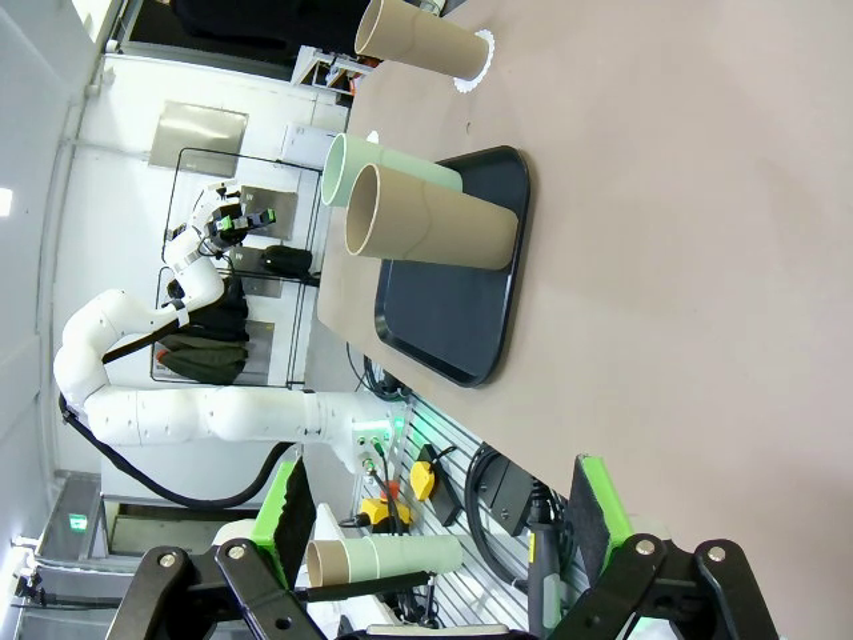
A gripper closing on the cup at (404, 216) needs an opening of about 0.071 m.
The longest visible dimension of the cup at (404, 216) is 0.165 m.
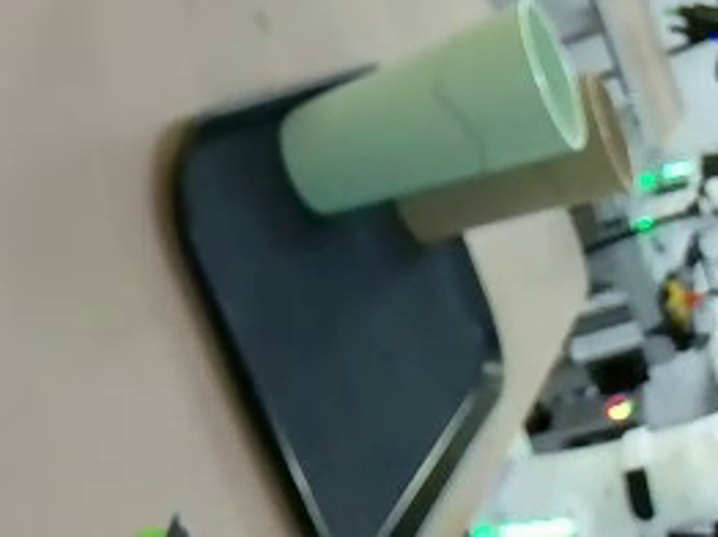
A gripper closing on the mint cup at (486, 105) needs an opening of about 0.072 m.
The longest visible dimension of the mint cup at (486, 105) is 0.173 m.
